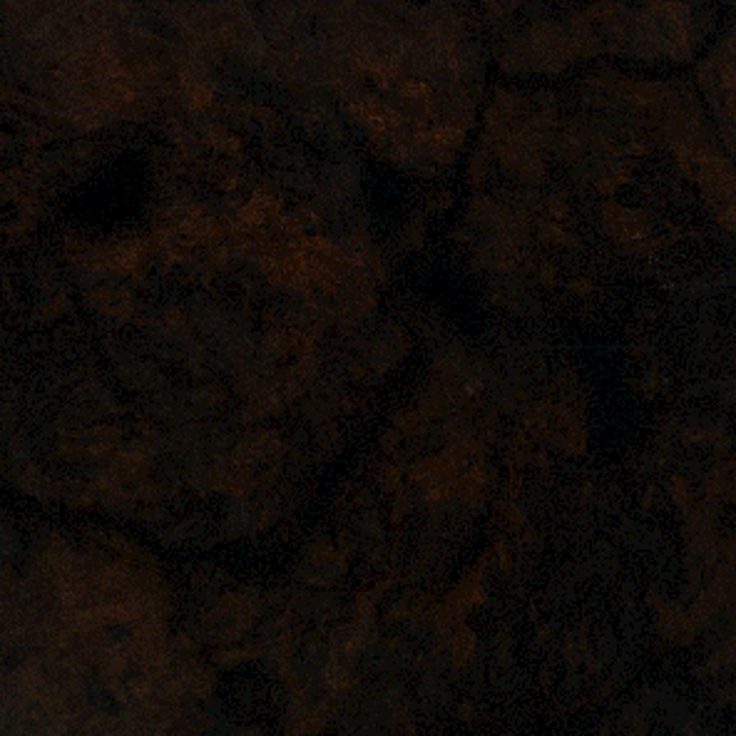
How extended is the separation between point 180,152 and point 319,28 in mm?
781

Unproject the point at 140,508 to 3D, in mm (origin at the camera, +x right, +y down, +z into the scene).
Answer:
(-567, 324, 2096)

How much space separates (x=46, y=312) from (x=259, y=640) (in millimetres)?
988

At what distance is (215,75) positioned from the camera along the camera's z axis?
225 cm

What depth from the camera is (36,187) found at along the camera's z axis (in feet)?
6.39

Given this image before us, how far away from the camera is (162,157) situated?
7.07 feet

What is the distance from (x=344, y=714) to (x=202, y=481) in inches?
27.3

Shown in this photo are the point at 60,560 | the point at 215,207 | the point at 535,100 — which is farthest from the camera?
the point at 535,100

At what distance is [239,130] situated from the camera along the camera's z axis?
2.27 metres

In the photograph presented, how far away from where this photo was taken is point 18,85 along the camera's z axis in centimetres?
188

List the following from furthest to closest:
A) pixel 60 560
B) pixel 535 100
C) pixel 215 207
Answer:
1. pixel 535 100
2. pixel 215 207
3. pixel 60 560

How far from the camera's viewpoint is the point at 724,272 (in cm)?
331

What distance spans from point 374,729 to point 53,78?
6.15 feet

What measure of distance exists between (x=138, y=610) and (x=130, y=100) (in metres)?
1.29

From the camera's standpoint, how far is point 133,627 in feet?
6.87

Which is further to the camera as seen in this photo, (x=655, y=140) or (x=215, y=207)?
(x=655, y=140)

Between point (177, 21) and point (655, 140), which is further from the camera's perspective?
point (655, 140)

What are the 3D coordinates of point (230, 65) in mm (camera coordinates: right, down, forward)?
(-425, -925, 2293)

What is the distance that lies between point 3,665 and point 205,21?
170cm

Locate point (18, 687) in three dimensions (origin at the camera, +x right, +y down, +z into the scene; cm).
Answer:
(-80, 70, 202)

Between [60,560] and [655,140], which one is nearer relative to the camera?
[60,560]

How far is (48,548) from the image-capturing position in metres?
2.01

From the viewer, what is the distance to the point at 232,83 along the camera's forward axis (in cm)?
234
